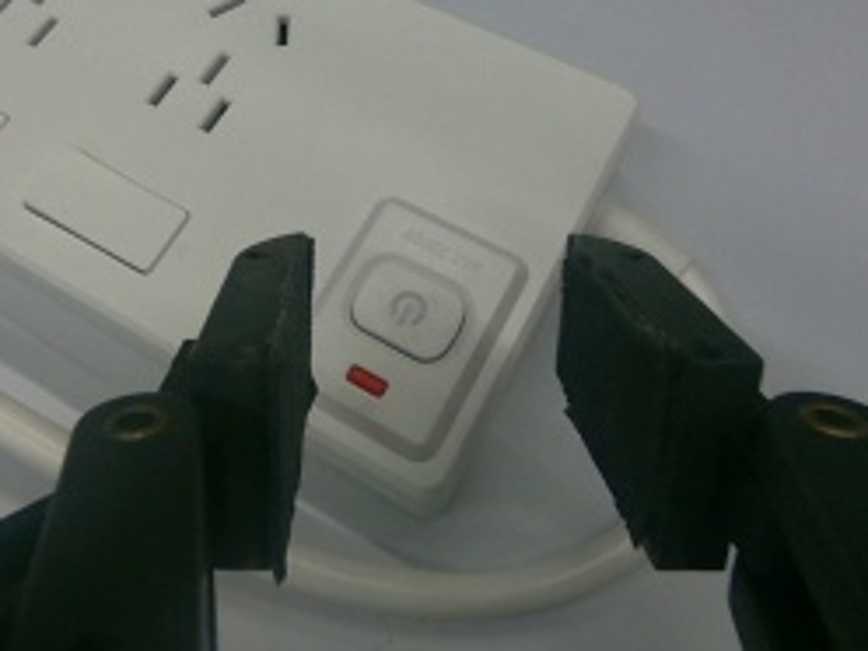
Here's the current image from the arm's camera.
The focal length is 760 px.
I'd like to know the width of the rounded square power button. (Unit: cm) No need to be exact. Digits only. 2
